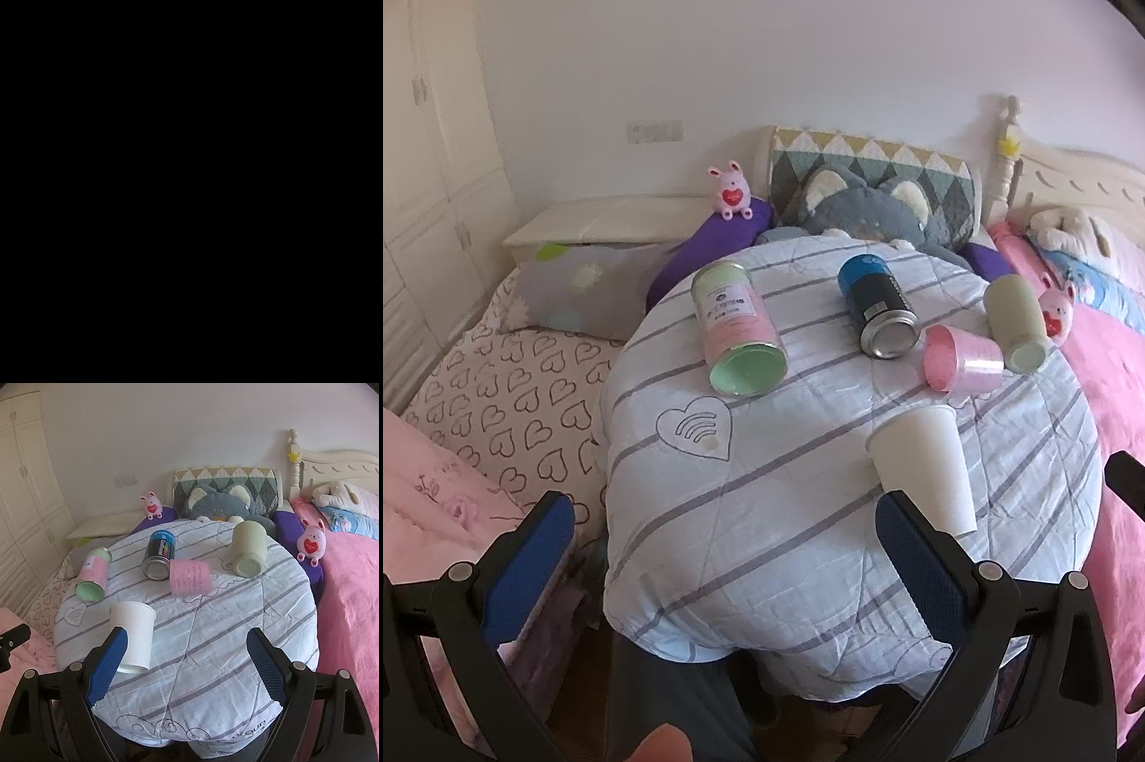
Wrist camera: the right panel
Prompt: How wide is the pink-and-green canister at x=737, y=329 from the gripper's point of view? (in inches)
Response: Approximately 2.3 in

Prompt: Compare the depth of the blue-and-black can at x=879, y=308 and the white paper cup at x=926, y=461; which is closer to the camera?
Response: The white paper cup

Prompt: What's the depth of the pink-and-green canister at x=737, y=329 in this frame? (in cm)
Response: Approximately 28.3 cm

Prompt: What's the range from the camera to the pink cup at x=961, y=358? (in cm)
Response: Approximately 26.0 cm

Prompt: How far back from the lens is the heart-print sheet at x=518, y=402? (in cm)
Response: Approximately 90.1 cm

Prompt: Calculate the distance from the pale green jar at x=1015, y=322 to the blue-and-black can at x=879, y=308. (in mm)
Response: Approximately 174 mm

